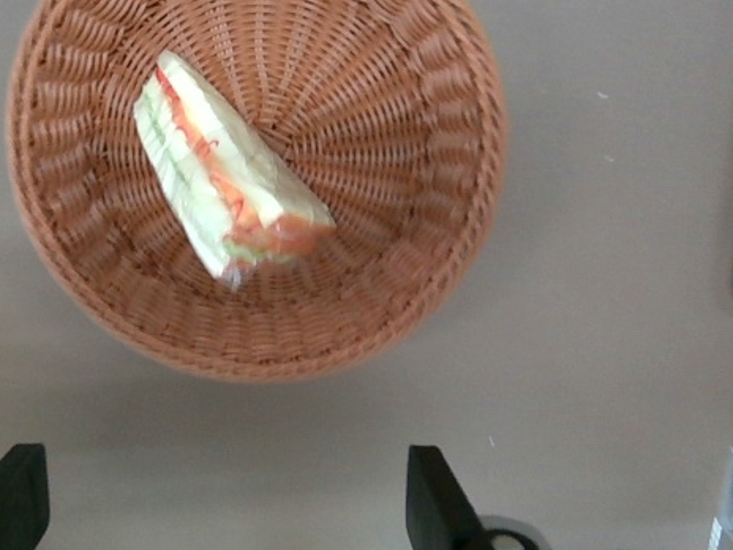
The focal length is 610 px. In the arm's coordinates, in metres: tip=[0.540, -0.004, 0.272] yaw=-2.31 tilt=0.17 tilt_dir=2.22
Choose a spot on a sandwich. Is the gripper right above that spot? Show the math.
Sandwich: at (228, 179)
Going straight down, the gripper lands at: (260, 262)
Gap right in the image ≈ -0.017 m
Gap up in the image ≈ 0.039 m
Image right, in the arm's axes = (cos(yaw), sin(yaw)) = (cos(-2.31), sin(-2.31)) = (-0.674, -0.739)
Image up, in the arm's axes = (-sin(yaw), cos(yaw)) = (0.739, -0.674)
Move = gap right · image right + gap up · image up = -0.017 · (-0.674, -0.739) + 0.039 · (0.739, -0.674) = (0.040, -0.014) m
Target = tip + move = (0.540, -0.004) + (0.040, -0.014) = (0.580, -0.018) m
Distance to move = √(0.040² + (-0.014)²) = 0.042 m
Lined up (within 0.02 m)? 0.042 ≥ 0.02, so no
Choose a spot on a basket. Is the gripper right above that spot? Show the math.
Basket: at (432, 29)
Going straight down, the gripper lands at: (260, 262)
Gap right in the image ≈ 0.096 m
Gap up in the image ≈ 0.112 m
Image right, in the arm's axes = (cos(yaw), sin(yaw)) = (cos(-2.31), sin(-2.31)) = (-0.674, -0.739)
Image up, in the arm's axes = (-sin(yaw), cos(yaw)) = (0.739, -0.674)
Move = gap right · image right + gap up · image up = 0.096 · (-0.674, -0.739) + 0.112 · (0.739, -0.674) = (0.018, -0.146) m
Target = tip + move = (0.540, -0.004) + (0.018, -0.146) = (0.558, -0.150) m
Distance to move = √(0.018² + (-0.146)²) = 0.147 m
Lined up (within 0.02 m)? 0.147 ≥ 0.02, so no
